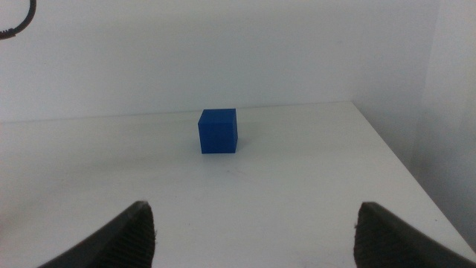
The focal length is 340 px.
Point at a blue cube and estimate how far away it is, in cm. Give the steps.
Pixel: (217, 122)
Edge pixels: (217, 109), (218, 153)
Size in pixels = sqrt((218 - 217)^2 + (153 - 109)^2) = 44 px
True size: about 6.6 cm
Distance from the camera = focal length * true size / size in pixels = 340 * 6.6 / 44 = 51.0 cm
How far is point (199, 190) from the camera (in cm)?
41.6
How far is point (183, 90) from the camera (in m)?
0.65
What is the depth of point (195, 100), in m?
0.66
